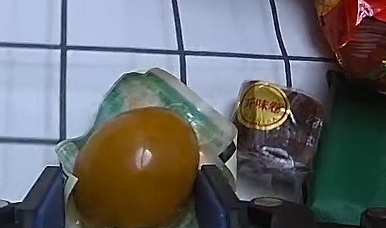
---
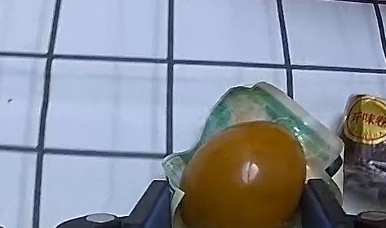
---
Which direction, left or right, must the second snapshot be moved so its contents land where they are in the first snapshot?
left
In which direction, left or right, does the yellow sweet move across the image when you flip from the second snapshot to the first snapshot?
left
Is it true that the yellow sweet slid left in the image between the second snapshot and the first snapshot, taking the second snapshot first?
yes
